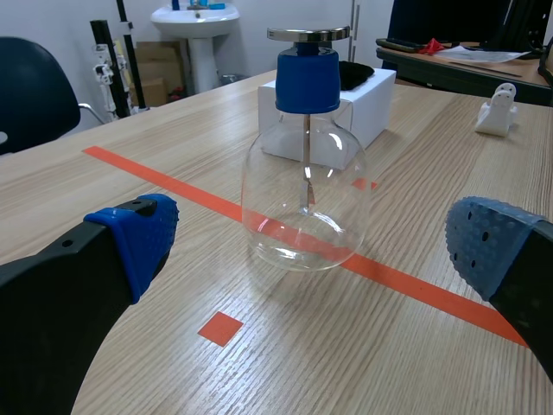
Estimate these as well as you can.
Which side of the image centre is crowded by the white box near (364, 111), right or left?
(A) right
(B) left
A
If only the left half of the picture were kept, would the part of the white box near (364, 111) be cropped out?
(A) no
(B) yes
B
